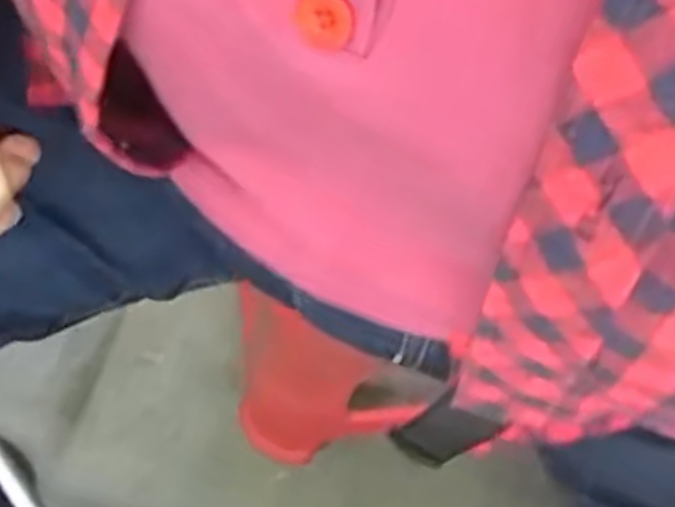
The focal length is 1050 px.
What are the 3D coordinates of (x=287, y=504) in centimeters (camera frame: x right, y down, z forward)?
(-3.9, 19.2, 80.0)

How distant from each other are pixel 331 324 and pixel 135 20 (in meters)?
0.18

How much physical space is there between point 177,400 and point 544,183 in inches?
25.15

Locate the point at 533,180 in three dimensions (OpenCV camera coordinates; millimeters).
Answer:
(37, -14, 202)

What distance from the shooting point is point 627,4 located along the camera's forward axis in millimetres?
166

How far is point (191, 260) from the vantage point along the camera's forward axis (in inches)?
17.91

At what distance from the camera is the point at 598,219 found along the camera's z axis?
0.20 metres

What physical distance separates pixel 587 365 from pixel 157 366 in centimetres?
61.3

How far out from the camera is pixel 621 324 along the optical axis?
0.21 metres

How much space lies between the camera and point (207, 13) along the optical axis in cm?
21.9

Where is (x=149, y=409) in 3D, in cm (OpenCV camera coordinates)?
(-14.4, 12.0, 79.6)

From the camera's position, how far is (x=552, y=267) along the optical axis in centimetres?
21.2

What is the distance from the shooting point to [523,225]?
0.21 meters

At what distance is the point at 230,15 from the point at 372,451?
646 mm

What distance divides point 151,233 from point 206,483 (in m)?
0.39

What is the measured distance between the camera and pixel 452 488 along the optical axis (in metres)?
0.82

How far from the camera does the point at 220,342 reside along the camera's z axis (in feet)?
2.72
